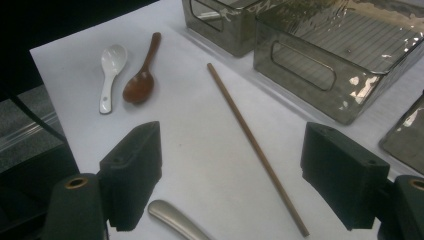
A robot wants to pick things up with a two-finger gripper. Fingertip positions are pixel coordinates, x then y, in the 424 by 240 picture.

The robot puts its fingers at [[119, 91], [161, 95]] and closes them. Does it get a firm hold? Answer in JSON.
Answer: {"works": true}

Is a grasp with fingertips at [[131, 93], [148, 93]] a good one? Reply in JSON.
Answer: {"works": false, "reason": "too_narrow"}

